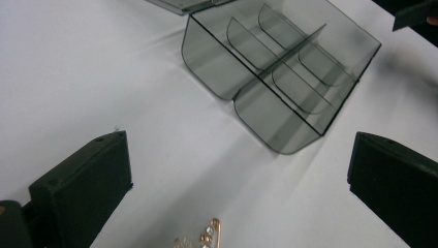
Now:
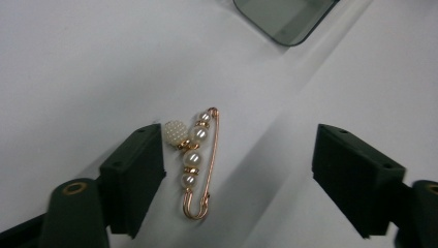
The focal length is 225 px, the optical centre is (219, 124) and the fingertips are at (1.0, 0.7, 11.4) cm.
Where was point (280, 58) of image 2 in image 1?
[273, 162]
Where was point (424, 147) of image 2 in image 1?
out of view
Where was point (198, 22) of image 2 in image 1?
[204, 128]
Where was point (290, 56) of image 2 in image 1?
[282, 160]
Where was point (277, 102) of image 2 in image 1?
[270, 209]
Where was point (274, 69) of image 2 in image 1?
[268, 175]
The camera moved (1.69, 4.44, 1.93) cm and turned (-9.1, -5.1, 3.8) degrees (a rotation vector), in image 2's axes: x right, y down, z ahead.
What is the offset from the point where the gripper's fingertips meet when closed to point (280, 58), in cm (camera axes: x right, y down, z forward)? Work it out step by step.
Same point in image 1: (273, 162)
Lens distortion: small
Corrected for the turn = (273, 162) rotated by (9.1, 5.1, -3.8) degrees = (295, 122)
Disparity in y = 122 − 58 = 64 px
Pixels from centre = 122 − 124 = -2 px
Depth = (focal length × move down − pixels from centre × move ahead) / disparity = (225 × 4.44 − (-2) × 1.93) / 64 = (999 − (-3.86)) / 64 = 1002.86 / 64 = 15.7 cm
Right of the camera = (x − centre x) × depth / focal length = (280 − 219) × 15.7 / 225 = 4.3 cm
Down from the camera = (y − centre y) × depth / focal length = (58 − 124) × 15.7 / 225 = -4.6 cm
From the fingertips = (right, down, depth) − fingertips = (4.3, -4.6, 15.7) − (1.0, 0.7, 11.4) = (3.3, -5.3, 4.3) cm
Between the fingers? no
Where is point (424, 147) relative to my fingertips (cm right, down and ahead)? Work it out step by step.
Same point in image 1: out of view, so can't triangulate
Estimated depth ≈ 15.4 cm
Right of the camera ≈ 14.2 cm
Down from the camera ≈ 1.6 cm
From the fingertips = (right, down, depth) − fingertips = (14.2, 1.6, 15.4) − (1.0, 0.7, 11.4) = (13.2, 0.9, 4.0) cm
Between the fingers? no
